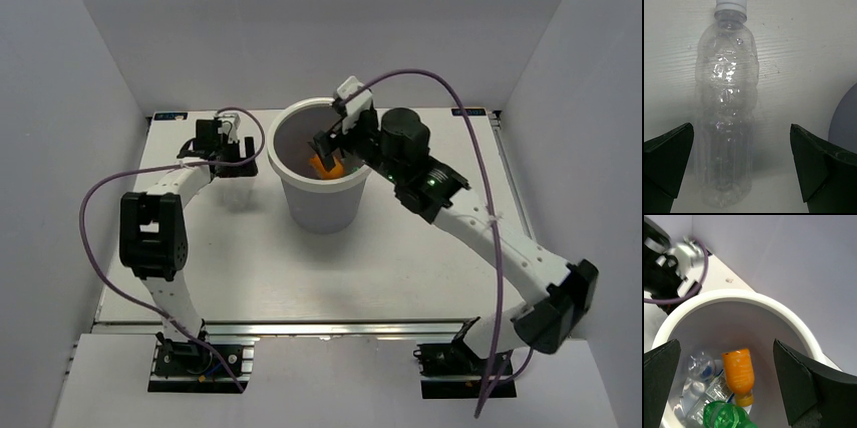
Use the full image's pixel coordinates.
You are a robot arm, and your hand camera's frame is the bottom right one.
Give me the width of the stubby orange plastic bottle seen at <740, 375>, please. ~2.3 inches
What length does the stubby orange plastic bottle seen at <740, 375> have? ~4.6 inches
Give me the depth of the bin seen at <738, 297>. ~11.9 inches
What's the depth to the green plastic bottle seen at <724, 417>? ~11.2 inches
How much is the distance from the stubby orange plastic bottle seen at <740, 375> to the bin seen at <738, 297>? ~6.3 inches
